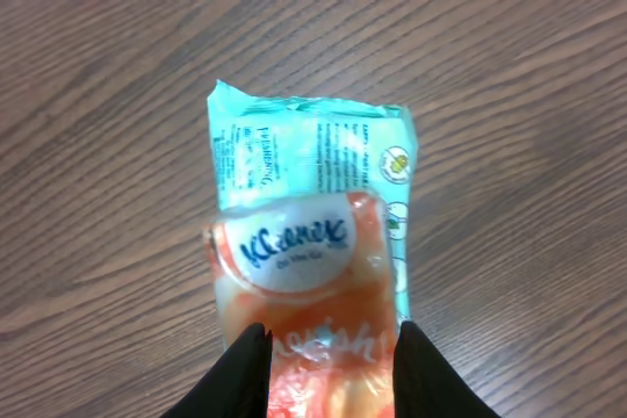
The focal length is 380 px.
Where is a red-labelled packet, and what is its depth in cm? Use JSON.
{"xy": [297, 250], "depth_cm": 10.3}
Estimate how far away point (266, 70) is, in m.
0.237
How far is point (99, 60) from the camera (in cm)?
23.7
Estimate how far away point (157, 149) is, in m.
0.238
